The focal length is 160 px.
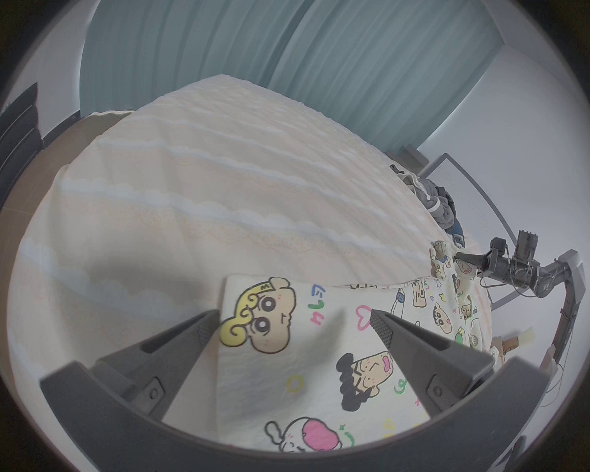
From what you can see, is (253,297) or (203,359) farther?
(253,297)

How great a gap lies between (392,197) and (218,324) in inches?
16.97

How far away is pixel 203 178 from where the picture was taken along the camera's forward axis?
0.129m

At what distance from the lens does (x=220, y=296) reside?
84 millimetres

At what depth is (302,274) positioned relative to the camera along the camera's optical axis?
0.390 ft

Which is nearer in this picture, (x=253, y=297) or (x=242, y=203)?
(x=253, y=297)

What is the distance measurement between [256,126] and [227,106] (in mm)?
107

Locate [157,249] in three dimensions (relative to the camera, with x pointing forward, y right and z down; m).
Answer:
(0.080, -0.086, 0.008)

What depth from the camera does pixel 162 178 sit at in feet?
0.354

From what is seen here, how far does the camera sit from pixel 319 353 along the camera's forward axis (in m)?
0.086

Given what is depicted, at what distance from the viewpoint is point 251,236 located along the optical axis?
0.386 feet

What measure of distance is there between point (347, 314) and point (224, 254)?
99 mm

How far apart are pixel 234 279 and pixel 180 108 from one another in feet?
1.019

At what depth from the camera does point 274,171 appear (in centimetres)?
18.3

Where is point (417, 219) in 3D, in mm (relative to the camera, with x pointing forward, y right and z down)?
(379, 349, -47)

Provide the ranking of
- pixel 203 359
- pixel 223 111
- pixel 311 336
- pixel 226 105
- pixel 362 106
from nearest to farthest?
pixel 203 359
pixel 311 336
pixel 223 111
pixel 226 105
pixel 362 106

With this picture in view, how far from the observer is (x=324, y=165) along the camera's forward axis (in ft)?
0.864

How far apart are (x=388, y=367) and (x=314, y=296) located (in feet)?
0.311

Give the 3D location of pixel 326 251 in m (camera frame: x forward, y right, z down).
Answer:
(0.144, 0.030, 0.015)

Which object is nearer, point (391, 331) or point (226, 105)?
point (391, 331)

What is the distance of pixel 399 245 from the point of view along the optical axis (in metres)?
0.229

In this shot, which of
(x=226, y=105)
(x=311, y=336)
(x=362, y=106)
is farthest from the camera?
(x=362, y=106)

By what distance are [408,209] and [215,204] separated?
464 millimetres
